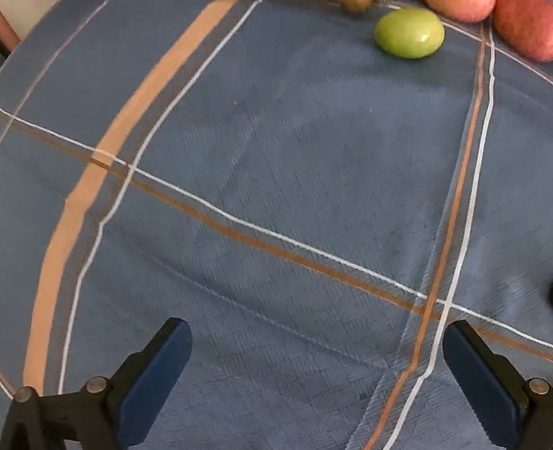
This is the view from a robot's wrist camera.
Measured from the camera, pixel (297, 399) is 131 mm away.
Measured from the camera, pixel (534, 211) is 138 mm away.
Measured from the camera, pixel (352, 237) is 149 mm away.
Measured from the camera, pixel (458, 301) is 133 mm away.
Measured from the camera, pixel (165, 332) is 91 mm away.
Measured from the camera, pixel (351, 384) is 130 mm away.
